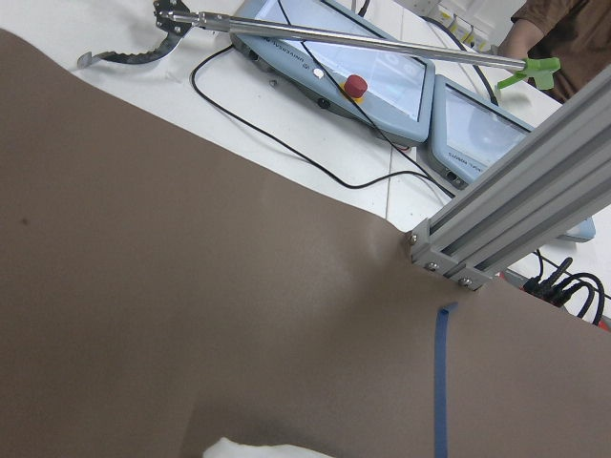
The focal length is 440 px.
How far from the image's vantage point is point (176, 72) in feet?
1.709

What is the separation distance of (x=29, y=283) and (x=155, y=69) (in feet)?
1.173

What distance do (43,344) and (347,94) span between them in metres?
0.470

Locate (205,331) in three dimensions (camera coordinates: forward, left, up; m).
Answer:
(0.255, 0.057, -0.057)

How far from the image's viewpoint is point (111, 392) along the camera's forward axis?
8.56 inches

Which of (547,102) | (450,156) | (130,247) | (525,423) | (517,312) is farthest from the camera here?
(547,102)

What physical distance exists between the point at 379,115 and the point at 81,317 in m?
0.469

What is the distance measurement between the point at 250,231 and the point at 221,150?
2.84 inches

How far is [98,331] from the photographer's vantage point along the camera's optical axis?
0.230 m

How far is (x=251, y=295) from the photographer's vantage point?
0.918ft

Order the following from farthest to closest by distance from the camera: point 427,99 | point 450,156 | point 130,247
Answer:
point 427,99, point 450,156, point 130,247

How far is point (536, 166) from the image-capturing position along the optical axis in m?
0.275

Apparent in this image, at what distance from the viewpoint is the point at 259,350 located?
26.3 cm

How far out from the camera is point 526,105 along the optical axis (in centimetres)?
91.6

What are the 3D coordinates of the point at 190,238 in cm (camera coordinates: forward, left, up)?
(28.3, 7.4, -0.4)

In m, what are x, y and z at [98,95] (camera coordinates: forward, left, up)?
(0.311, 0.145, 0.095)

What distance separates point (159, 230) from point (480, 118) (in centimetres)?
62.2

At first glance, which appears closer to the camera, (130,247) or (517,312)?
(130,247)

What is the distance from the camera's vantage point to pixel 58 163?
27.0cm

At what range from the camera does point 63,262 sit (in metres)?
0.241

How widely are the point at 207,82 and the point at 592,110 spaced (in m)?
0.413

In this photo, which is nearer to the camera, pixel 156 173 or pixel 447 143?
pixel 156 173

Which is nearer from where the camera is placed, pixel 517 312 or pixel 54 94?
pixel 54 94
